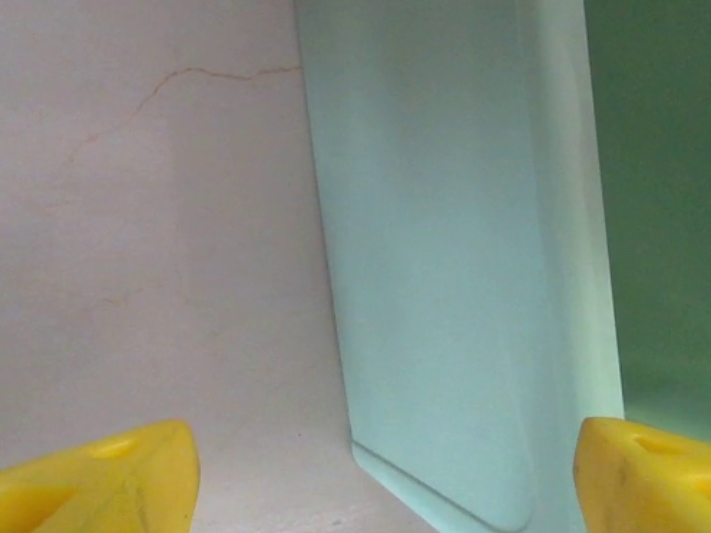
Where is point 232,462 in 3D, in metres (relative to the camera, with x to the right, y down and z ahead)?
(-0.061, 0.098, 0.290)

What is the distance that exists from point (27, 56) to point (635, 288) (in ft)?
1.22

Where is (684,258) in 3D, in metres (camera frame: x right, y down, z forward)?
(0.208, -0.005, 0.347)

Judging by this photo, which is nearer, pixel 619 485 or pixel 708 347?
pixel 619 485

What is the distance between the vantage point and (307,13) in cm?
28.0

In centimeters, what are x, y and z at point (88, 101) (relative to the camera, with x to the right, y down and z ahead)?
(-11.9, -7.4, 25.1)

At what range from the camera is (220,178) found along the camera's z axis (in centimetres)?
28.3

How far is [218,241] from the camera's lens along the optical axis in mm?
283

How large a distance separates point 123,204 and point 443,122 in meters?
0.16

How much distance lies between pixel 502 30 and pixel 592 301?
0.07 meters

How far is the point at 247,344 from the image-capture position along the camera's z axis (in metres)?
0.29

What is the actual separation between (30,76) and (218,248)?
110 mm

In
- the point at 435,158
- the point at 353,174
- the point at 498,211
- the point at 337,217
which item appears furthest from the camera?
the point at 337,217

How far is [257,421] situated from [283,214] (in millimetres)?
108

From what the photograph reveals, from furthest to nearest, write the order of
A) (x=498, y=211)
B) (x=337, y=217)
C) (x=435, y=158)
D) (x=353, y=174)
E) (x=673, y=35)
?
1. (x=673, y=35)
2. (x=337, y=217)
3. (x=353, y=174)
4. (x=435, y=158)
5. (x=498, y=211)

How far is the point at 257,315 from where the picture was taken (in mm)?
295

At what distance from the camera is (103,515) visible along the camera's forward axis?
6.8 cm

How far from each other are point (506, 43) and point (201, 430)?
226 millimetres

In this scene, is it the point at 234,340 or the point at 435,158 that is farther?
the point at 234,340

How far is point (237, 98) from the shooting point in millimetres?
285

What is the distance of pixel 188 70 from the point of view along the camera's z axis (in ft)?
0.90

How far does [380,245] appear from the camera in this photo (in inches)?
9.58
